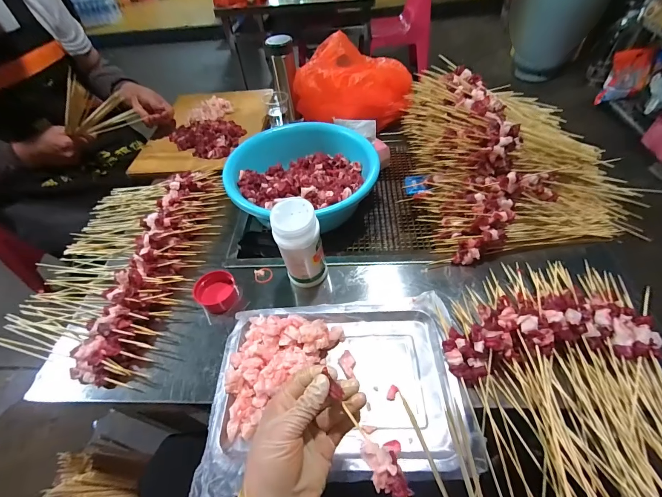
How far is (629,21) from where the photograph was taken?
1.638m

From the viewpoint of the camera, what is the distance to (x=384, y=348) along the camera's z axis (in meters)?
0.447

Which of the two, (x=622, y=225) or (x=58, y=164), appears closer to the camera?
(x=622, y=225)

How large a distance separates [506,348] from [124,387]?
20.29 inches

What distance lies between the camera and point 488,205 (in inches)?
19.79

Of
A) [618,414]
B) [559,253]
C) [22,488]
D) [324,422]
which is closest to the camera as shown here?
[324,422]

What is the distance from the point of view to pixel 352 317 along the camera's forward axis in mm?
476

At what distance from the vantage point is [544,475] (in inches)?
13.91

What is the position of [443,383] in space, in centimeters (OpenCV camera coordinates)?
(14.5, 17.4, 40.4)

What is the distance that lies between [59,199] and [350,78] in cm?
79.0

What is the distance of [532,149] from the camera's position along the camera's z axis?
54.3 cm

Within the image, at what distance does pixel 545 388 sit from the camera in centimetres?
37.2

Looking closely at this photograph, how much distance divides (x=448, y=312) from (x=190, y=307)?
1.362 feet

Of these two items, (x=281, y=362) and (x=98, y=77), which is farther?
(x=98, y=77)

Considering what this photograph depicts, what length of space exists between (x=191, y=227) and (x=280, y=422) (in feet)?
1.539

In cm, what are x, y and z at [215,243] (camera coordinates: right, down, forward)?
(-22.9, -1.1, 62.1)

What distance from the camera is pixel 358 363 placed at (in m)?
0.437

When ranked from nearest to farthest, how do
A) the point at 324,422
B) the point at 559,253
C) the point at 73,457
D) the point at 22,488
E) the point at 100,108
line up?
the point at 324,422
the point at 559,253
the point at 73,457
the point at 100,108
the point at 22,488

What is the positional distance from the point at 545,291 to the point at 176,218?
62.3cm

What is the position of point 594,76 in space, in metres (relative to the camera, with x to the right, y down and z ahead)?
(1.552, -1.014, 1.843)

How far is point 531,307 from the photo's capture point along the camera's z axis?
1.285 feet

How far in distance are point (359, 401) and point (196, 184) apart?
0.575 m
